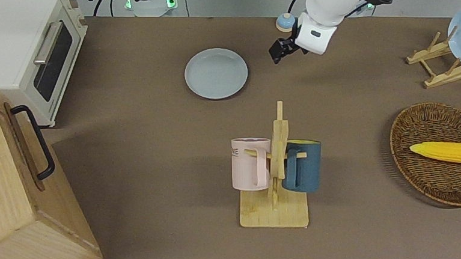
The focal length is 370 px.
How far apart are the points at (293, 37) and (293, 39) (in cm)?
0.5
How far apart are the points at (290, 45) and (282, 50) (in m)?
0.026
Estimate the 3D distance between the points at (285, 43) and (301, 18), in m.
0.091
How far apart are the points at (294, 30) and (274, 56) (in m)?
0.083
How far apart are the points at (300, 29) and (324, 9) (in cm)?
7.5
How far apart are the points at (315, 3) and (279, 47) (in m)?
0.159
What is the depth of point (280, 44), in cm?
86.0
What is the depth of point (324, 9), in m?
0.734
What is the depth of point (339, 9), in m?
0.718
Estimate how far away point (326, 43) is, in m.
0.778
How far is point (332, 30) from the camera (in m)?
0.782
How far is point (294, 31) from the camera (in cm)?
85.0
